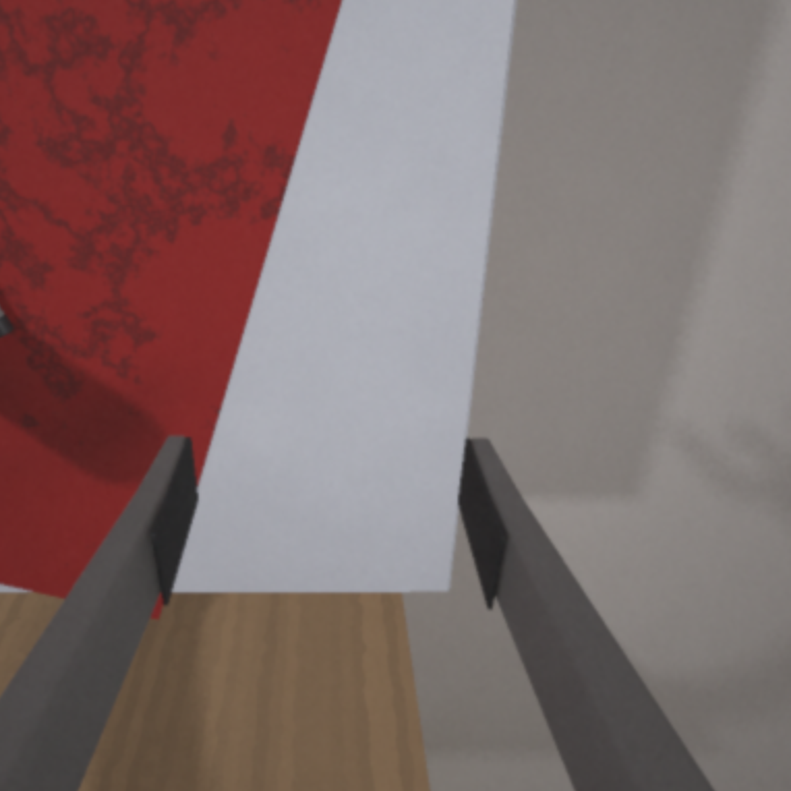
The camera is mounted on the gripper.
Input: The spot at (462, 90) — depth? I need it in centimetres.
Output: 24.9
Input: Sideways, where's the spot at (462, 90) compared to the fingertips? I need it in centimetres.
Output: right by 5.6
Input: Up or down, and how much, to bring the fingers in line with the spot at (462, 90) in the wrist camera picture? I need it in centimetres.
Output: up by 7.9
